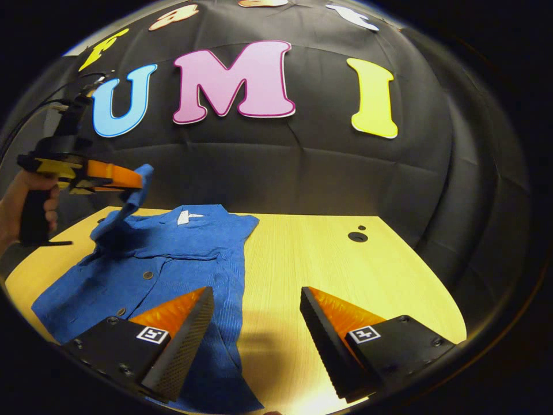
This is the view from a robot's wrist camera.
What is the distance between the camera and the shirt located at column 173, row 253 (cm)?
~32.4 centimeters
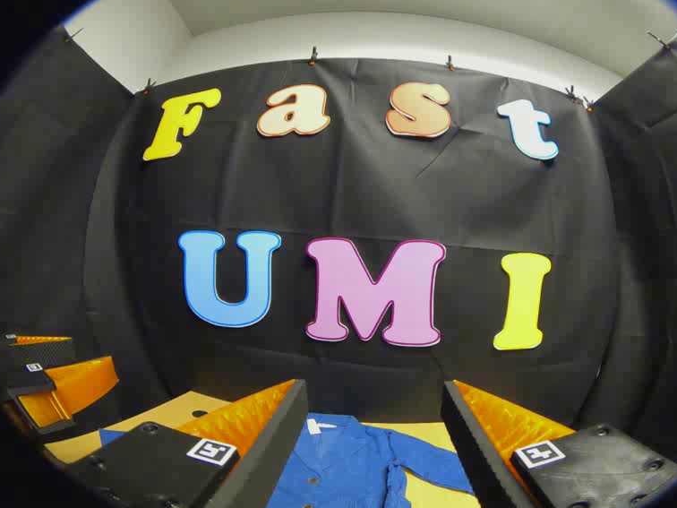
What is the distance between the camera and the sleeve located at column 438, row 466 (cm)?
~46.7 centimeters
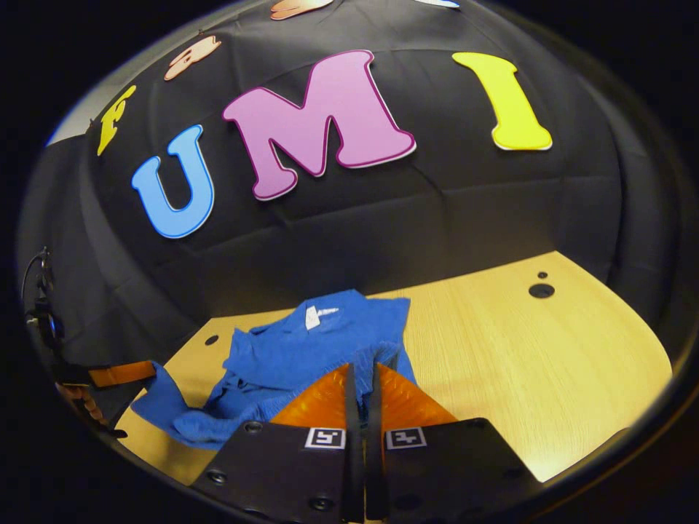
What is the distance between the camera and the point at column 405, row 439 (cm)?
~5.6 centimeters
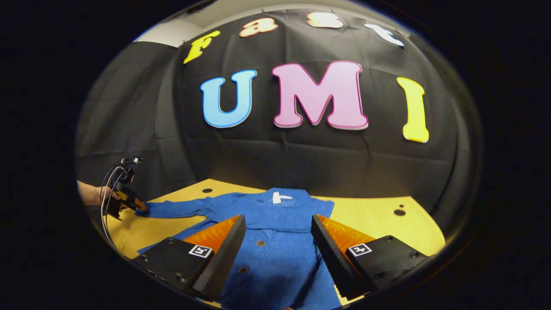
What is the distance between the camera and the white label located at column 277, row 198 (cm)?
~53.4 centimeters
